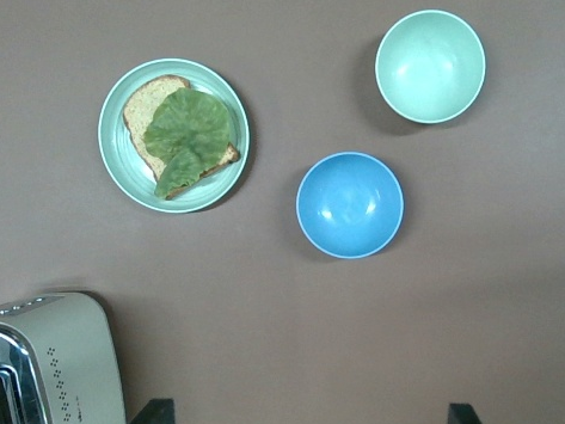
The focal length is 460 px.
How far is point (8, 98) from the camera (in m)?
0.619
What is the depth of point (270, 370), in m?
0.670
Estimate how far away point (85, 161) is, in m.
0.631
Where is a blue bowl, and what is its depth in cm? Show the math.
Location: (349, 195)
Endpoints: (296, 205), (403, 205)
Size in the image = 403 − 296 = 107 px
Physical size ≈ 13.6 cm
Depth = focal length × physical size / size in the image = 460 × 13.6 / 107 = 58.5 cm
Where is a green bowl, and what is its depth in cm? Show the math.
Location: (430, 56)
Endpoints: (390, 106), (470, 27)
Size in the image = √((470 − 390)² + (106 − 27)²) = 112 px
Physical size ≈ 13.5 cm
Depth = focal length × physical size / size in the image = 460 × 13.5 / 112 = 55.4 cm
